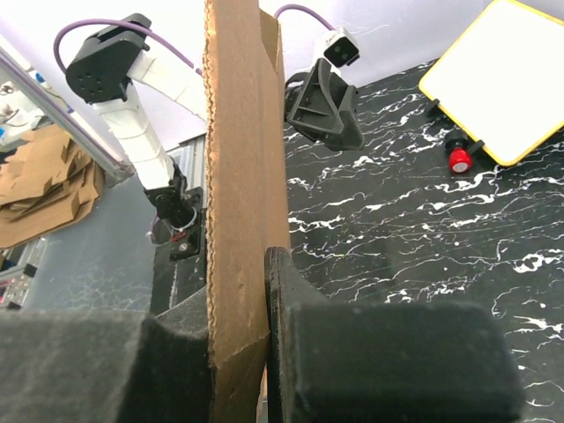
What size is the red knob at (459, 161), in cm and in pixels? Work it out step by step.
Real size ≈ 4.2 cm
Edge pixels: (454, 149), (464, 171)
Size in pixels = √((464 − 454)² + (171 − 149)²) = 24 px
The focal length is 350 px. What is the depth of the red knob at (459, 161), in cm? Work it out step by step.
Depth = focal length × real size / size in pixels = 350 × 4.2 / 24 = 61.2 cm
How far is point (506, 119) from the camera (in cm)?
58.8
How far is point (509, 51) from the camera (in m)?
0.614
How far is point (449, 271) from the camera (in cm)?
52.3
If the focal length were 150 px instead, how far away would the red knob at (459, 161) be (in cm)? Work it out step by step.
Depth = focal length × real size / size in pixels = 150 × 4.2 / 24 = 26.2 cm
